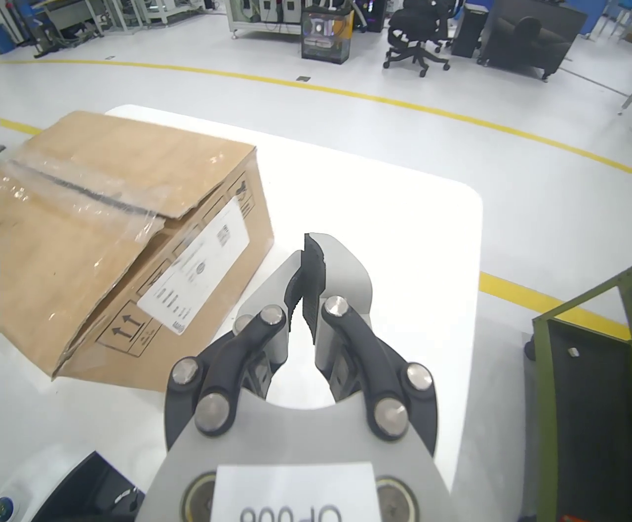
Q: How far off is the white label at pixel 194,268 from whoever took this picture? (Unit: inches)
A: 8.8 inches.
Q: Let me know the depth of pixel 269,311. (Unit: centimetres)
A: 9.0 centimetres.
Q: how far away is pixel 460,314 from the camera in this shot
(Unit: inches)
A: 12.2 inches.
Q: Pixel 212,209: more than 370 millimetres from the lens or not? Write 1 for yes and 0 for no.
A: 0
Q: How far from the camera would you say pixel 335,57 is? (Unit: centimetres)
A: 235.7 centimetres.
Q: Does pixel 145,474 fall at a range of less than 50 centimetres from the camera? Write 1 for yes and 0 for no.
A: 1
